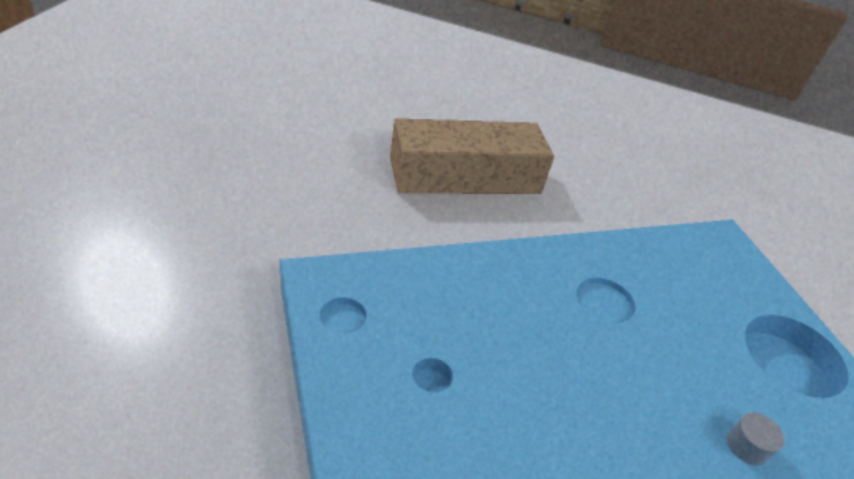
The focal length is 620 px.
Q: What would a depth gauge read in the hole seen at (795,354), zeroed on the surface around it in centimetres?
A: 1.1
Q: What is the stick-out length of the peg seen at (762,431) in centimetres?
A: 0.9
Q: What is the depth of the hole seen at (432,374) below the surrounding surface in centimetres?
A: 0.7
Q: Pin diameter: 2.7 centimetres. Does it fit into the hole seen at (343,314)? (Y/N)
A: N
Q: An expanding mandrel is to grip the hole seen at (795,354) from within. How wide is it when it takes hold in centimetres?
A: 3.8
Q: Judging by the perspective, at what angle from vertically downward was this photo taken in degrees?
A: 48
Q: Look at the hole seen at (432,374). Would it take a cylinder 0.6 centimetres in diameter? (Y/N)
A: Y
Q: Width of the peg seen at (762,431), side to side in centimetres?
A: 1.4
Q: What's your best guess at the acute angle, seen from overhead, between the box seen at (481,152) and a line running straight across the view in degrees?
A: 10
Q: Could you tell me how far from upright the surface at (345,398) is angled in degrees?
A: 90
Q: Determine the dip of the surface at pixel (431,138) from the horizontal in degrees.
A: 0
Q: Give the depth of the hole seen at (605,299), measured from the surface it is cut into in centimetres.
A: 0.3
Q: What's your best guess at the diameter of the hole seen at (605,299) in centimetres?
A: 2.3
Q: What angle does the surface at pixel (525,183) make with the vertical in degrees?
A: 0
